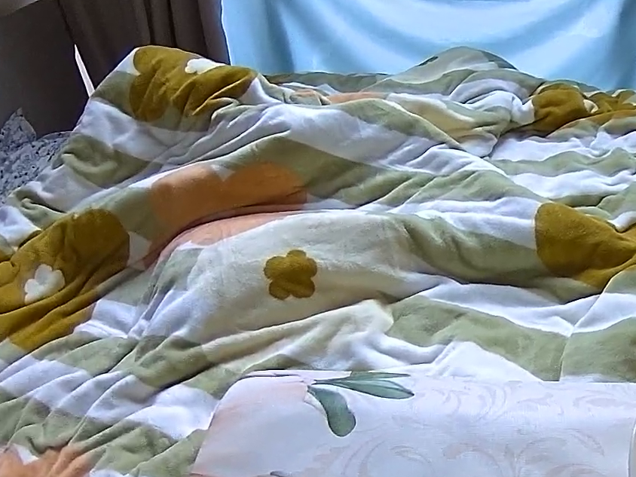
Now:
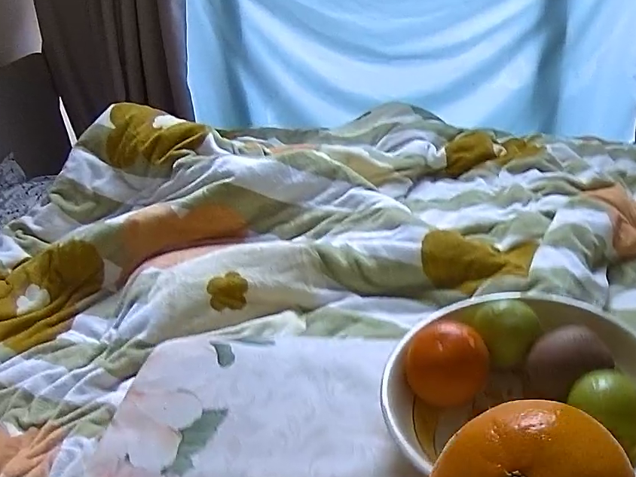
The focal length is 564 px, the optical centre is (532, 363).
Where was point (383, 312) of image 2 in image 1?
[492, 304]
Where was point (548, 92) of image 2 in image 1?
[629, 44]
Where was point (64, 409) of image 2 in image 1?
[88, 428]
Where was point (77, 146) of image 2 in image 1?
[95, 97]
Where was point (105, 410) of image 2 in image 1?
[141, 433]
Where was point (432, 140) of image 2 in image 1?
[515, 91]
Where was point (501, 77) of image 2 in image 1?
[578, 25]
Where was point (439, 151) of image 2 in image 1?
[525, 105]
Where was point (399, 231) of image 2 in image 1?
[503, 203]
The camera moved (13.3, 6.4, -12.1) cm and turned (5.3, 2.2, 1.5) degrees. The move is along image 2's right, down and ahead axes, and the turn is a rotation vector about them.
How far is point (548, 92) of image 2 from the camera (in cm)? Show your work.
Match in image 1: (629, 44)
Lens distortion: too large to triangulate
Depth ≈ 142.6 cm
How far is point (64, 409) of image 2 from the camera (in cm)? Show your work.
Match in image 1: (88, 428)
Lens distortion: too large to triangulate
Depth ≈ 56.3 cm
